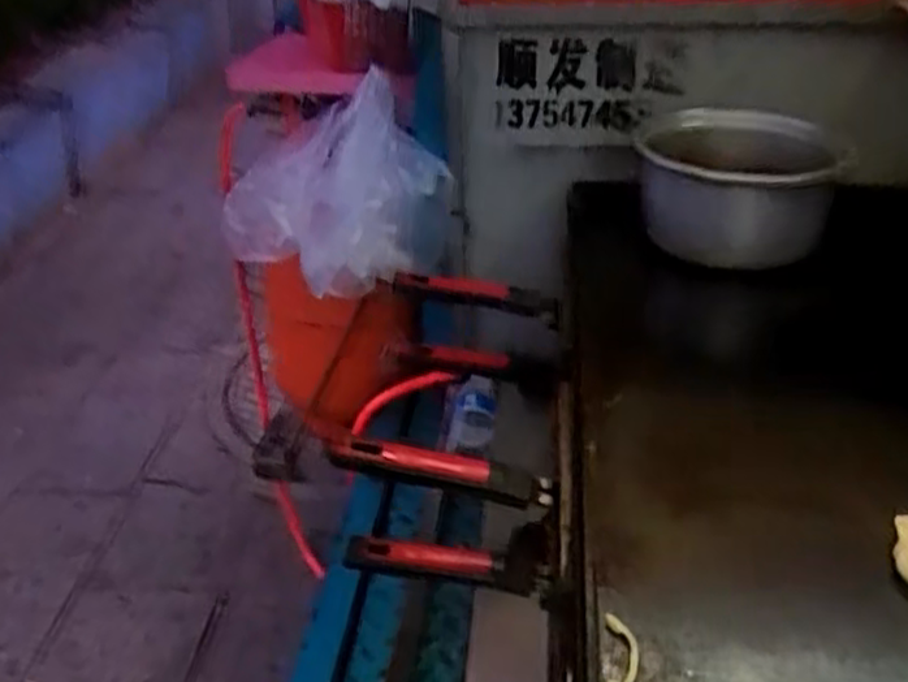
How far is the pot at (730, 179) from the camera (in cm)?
108.8
